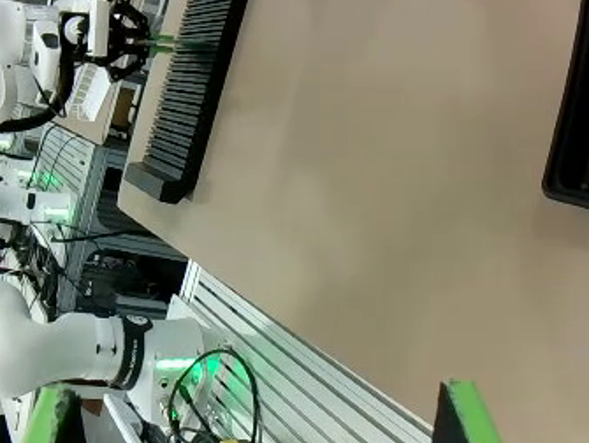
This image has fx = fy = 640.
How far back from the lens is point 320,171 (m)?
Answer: 0.649 meters
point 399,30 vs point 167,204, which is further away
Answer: point 167,204
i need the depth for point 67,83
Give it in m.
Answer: 0.849 meters
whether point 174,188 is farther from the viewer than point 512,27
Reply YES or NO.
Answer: YES
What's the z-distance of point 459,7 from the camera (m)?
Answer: 0.517 meters
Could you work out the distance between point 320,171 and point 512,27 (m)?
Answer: 0.256 meters
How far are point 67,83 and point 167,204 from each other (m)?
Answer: 0.241 meters
